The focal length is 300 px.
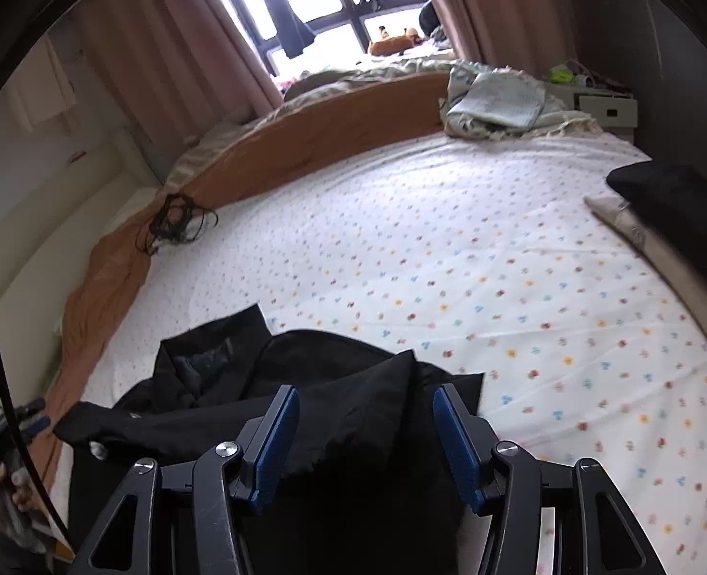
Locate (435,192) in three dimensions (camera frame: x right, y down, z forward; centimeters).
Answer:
(11.8, -14.2, 41.0)

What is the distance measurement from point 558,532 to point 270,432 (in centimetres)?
9.3

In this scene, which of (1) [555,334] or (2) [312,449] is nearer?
(2) [312,449]

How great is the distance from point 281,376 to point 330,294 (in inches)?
4.60

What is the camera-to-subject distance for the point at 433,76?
0.633 meters

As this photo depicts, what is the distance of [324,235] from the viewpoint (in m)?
0.438

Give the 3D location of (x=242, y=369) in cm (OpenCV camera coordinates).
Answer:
(-10.6, 7.5, 25.9)

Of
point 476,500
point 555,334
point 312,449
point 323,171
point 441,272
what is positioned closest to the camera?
point 476,500

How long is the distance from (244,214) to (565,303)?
67.9 cm

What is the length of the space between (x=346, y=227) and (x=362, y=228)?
2.9 cm

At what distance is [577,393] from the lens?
0.490ft

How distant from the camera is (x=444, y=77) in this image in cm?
62.9

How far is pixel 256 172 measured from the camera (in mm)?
745

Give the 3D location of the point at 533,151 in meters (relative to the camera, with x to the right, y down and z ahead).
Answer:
(0.294, -0.235, 0.389)

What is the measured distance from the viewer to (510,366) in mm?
188

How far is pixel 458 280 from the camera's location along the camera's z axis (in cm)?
27.1

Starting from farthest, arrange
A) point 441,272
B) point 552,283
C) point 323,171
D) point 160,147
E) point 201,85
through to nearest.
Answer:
point 160,147
point 201,85
point 323,171
point 441,272
point 552,283

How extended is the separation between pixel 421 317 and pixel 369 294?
0.068 metres

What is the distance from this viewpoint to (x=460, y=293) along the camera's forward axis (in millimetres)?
258

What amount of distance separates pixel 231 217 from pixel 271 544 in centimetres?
72.6

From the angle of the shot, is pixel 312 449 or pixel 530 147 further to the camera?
pixel 530 147

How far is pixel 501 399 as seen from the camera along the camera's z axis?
17.3cm

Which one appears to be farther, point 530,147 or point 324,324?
point 530,147
